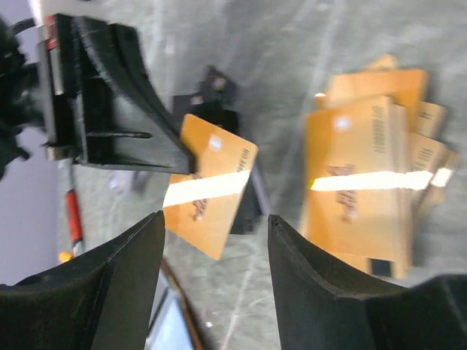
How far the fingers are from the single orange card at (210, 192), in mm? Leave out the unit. 59
